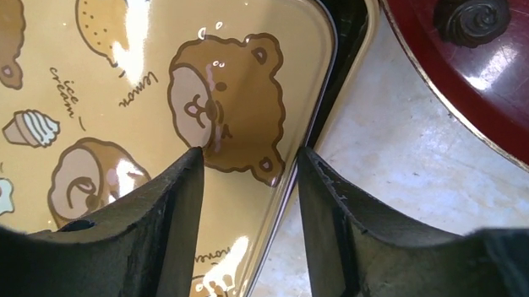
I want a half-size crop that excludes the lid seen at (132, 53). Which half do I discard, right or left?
left

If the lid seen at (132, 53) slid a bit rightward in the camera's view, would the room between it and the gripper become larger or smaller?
smaller

